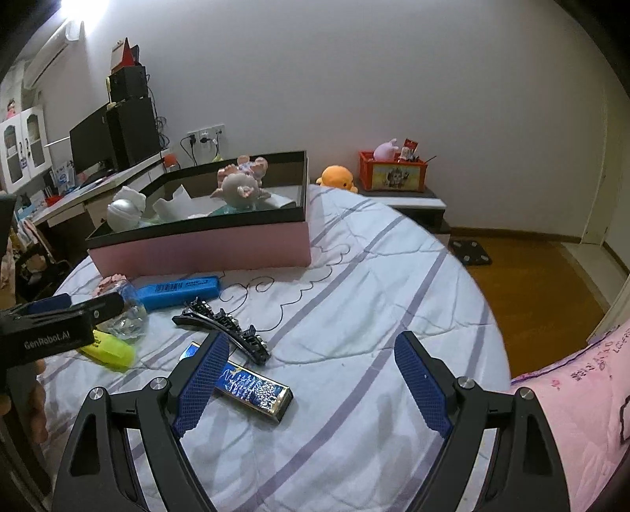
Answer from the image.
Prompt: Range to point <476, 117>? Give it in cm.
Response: Point <476, 117> sits about 97.3 centimeters away.

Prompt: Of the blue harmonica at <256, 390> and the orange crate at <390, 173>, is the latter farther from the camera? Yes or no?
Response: Yes.

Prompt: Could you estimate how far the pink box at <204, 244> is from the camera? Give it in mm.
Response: I'd estimate 205 millimeters.

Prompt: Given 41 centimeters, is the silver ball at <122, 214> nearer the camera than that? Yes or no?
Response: Yes.

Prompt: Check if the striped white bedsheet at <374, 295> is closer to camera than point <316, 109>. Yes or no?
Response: Yes.

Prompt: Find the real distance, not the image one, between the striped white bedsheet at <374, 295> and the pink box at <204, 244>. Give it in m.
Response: Around 0.153 meters, point to point.

